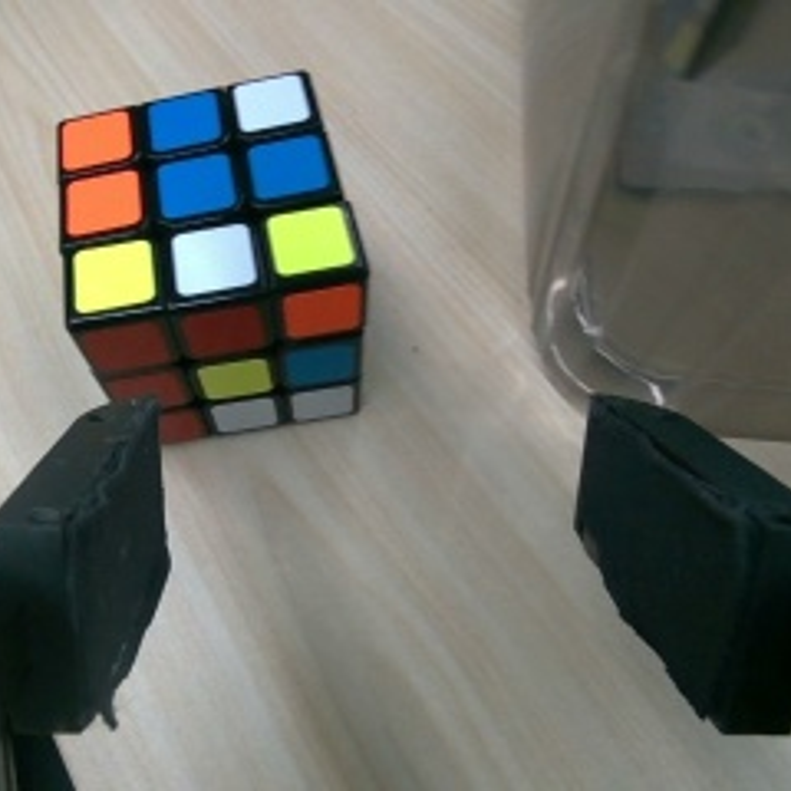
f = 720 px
1. Find the depth of the multicoloured puzzle cube. (Unit: centimeters)
13.2
2. What is the length of the multicoloured puzzle cube at its widest or tallest, whichever is longer in centimeters?
7.6
3. Hey, how wide's the multicoloured puzzle cube in centimeters?
5.4
